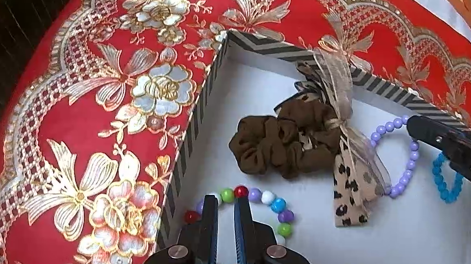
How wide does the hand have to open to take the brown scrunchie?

~4.9 centimeters

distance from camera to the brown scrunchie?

~16.8 centimeters

